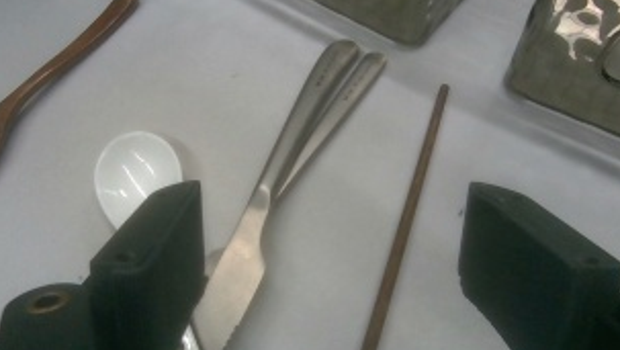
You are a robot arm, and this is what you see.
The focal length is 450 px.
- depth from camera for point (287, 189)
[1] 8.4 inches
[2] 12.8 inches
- 1
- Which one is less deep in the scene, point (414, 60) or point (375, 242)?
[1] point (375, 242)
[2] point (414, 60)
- 1
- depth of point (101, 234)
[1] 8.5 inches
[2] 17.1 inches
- 1
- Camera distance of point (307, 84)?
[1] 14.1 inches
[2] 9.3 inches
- 2
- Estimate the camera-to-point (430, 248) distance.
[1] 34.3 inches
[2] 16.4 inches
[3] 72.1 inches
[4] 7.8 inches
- 4
